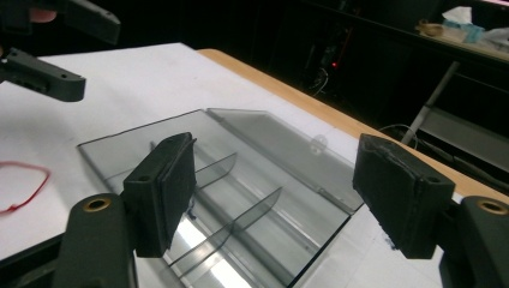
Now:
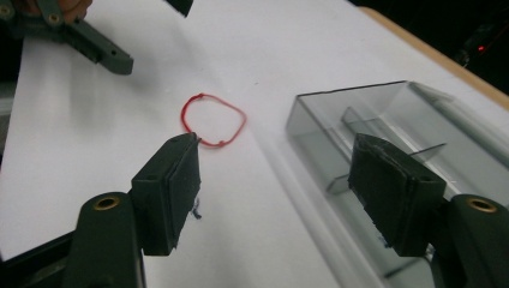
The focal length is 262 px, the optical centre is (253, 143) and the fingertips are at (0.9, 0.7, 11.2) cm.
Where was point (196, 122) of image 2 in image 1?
out of view
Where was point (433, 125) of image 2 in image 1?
[223, 140]
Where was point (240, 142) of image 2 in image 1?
[39, 200]
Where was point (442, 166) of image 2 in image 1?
[248, 172]
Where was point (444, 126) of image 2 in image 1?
[232, 139]
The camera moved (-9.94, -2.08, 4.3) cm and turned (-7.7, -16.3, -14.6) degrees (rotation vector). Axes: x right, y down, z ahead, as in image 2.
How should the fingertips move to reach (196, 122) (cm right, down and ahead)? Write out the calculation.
In image 1: out of view, so can't triangulate
Depth by eye ≈ 21.5 cm
Right of the camera = (x - centre x) × depth / focal length = (196 - 253) × 21.5 / 262 = -4.7 cm
Down from the camera = (y - centre y) × depth / focal length = (122 - 143) × 21.5 / 262 = -1.7 cm
From the fingertips = (right, down, depth) - fingertips = (-4.7, -1.7, 21.5) - (0.9, 0.7, 11.2) = (-5.6, -2.4, 10.3) cm
Between the fingers? no
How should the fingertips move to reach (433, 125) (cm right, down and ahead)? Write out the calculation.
In image 1: (223, 140)
Lens distortion: small
Without the rotation = (223, 140) rotated by (7.7, 16.3, 14.6) degrees = (304, 106)
Shift in x = 304 - 433 = -129 px
Pixels from centre = 304 - 253 = 51 px
Depth = (focal length × move right - pixels from centre × move ahead) / shift = (262 × (-9.94) - 51 × 4.3) / (-129) = (-2604.28 - 219.3) / (-129) = -2823.58 / (-129) = 21.9 cm
Right of the camera ≈ 15.2 cm
Down from the camera ≈ -1.5 cm
From the fingertips = (right, down, depth) - fingertips = (15.2, -1.5, 21.9) - (0.9, 0.7, 11.2) = (14.3, -2.2, 10.7) cm
Between the fingers? no
